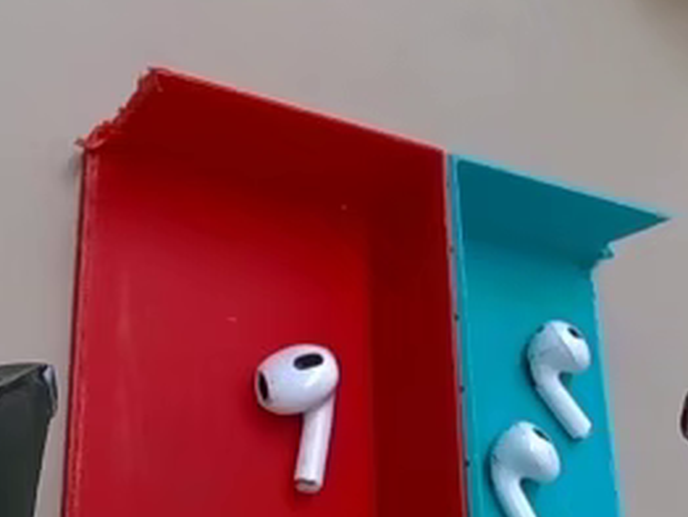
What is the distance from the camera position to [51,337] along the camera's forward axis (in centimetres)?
20.7

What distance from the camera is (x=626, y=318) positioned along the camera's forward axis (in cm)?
30.0

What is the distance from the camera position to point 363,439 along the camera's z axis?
0.771 ft

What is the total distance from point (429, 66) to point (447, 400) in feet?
0.37

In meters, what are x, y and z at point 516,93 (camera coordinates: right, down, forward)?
(0.050, -0.048, 0.310)

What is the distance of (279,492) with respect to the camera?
0.22m

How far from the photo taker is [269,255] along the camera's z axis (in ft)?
0.79

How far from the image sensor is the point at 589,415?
0.906 feet

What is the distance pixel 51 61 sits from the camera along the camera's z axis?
23.2 centimetres

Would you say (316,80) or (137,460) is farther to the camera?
(316,80)

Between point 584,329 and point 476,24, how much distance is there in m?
0.10

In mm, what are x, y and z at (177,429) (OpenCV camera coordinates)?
(-35, 35, 212)

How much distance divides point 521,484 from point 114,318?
0.11m

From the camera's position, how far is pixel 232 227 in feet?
0.78

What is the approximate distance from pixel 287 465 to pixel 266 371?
21 millimetres

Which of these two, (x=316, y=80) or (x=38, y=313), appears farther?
(x=316, y=80)

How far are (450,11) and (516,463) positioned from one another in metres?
0.14

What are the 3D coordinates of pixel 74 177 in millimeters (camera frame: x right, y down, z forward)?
(-58, -17, 224)

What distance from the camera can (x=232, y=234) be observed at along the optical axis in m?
0.24

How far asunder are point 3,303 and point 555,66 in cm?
19.0
